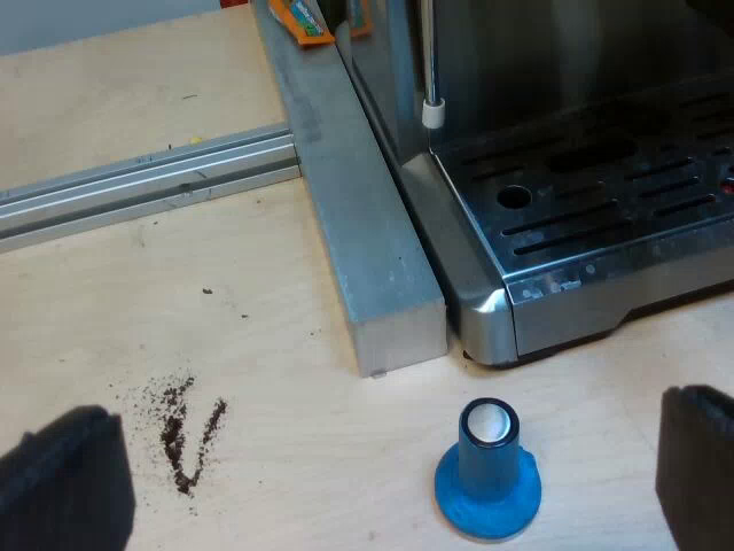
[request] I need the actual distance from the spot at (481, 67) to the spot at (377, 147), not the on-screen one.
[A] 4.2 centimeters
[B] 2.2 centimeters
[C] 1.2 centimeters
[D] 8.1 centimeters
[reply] D
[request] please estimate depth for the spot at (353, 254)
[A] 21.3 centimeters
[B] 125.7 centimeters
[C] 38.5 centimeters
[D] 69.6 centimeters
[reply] C
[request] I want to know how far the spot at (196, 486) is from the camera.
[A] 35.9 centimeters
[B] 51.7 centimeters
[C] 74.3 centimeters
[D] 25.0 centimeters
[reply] A
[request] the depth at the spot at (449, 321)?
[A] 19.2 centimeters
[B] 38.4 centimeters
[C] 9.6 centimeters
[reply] B
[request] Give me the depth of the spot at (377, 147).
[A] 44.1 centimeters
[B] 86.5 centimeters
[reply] A
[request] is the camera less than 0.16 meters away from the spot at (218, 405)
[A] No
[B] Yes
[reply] A
